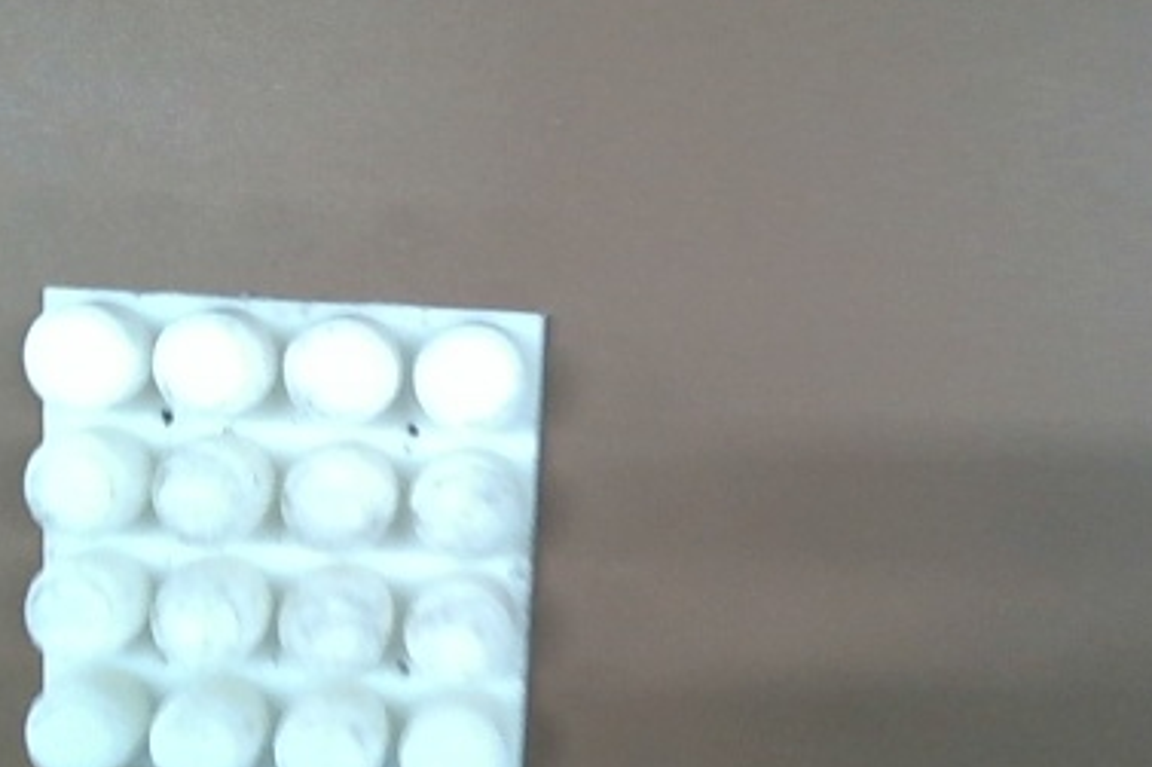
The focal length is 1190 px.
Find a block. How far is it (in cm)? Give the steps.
Position in the image: (282, 490)
Edge pixels: (44, 540), (532, 564)
Size in pixels = √((532 − 44)² + (564 − 540)²) = 489 px
Physical size ≈ 12.6 cm
Distance = focal length × physical size ÷ size in pixels = 1190 × 12.6 ÷ 489 = 30.7 cm
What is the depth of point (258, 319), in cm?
30.1
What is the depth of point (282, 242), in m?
0.302
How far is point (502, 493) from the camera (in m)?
0.289
